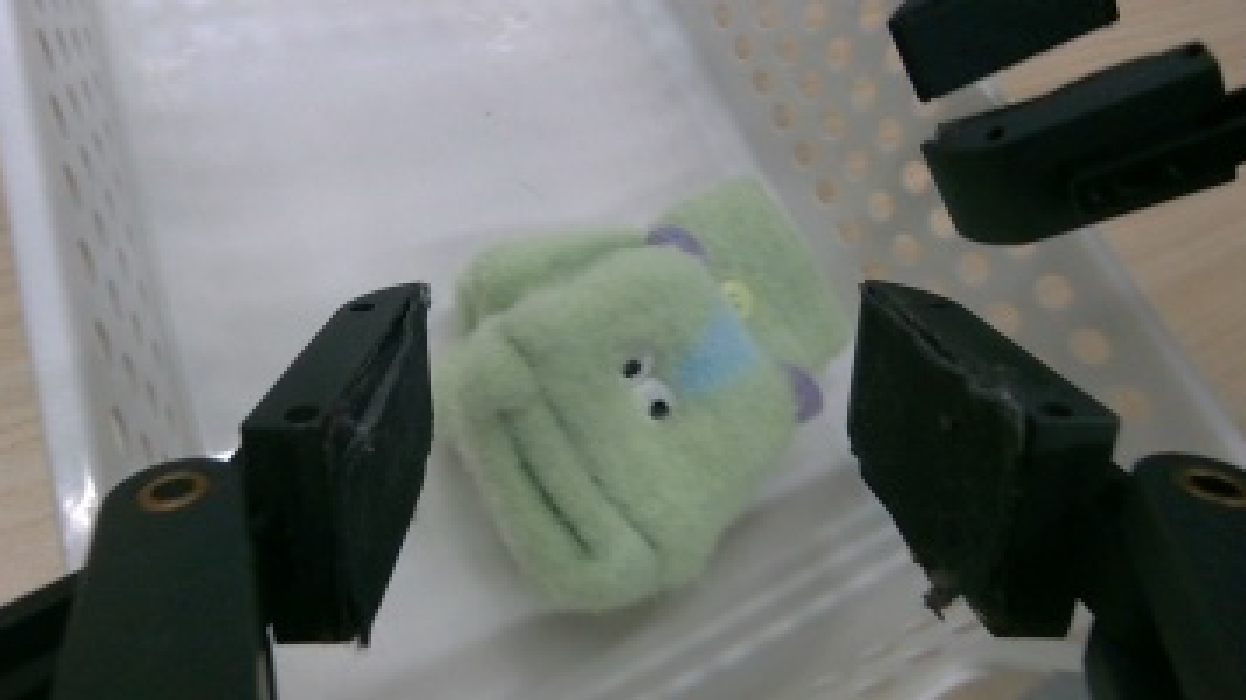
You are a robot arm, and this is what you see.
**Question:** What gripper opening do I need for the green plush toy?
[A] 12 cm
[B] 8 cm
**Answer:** [B] 8 cm

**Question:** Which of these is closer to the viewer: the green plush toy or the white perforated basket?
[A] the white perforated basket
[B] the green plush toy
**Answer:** [B] the green plush toy

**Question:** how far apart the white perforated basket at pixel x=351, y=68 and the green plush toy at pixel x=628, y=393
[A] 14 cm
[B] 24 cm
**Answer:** [A] 14 cm

